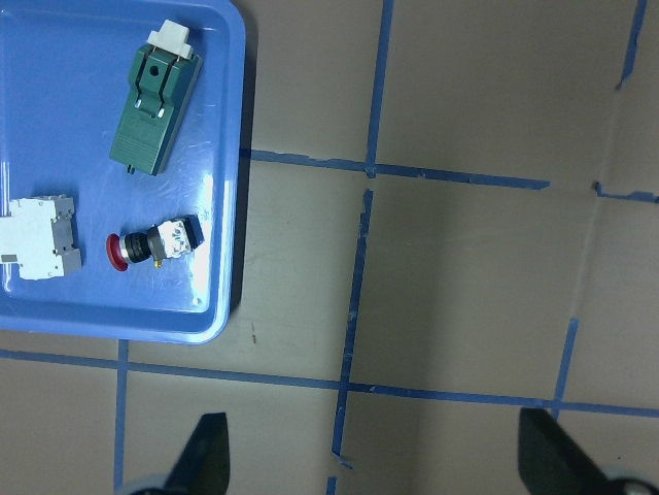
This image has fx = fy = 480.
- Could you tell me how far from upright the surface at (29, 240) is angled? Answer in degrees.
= 88
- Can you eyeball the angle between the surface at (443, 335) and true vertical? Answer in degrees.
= 90
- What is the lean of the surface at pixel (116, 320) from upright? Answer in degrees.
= 27
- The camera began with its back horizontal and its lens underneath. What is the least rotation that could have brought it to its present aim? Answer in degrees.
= 11
